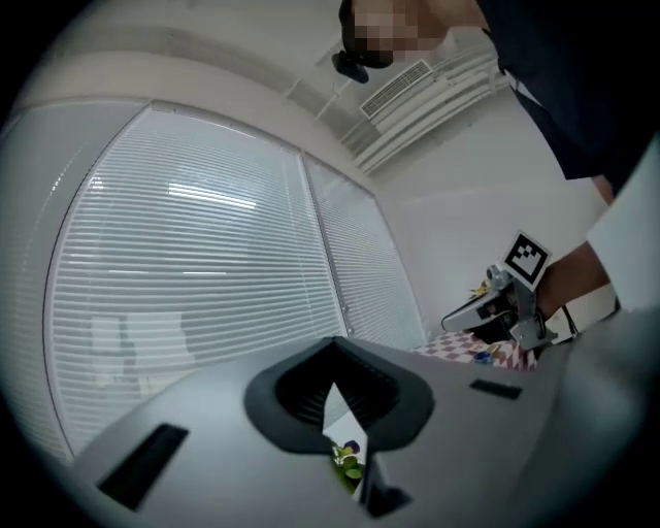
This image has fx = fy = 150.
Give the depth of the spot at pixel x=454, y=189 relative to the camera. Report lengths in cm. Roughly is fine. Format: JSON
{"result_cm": 132}
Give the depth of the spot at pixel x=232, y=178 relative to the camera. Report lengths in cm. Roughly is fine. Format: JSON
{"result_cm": 56}
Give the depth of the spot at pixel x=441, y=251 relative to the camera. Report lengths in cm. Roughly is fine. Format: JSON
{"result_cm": 144}
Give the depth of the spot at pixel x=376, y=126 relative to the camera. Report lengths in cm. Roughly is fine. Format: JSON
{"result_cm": 128}
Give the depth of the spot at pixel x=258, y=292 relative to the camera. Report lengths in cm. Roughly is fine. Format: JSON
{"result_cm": 48}
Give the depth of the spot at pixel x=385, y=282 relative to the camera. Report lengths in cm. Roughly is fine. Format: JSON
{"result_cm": 110}
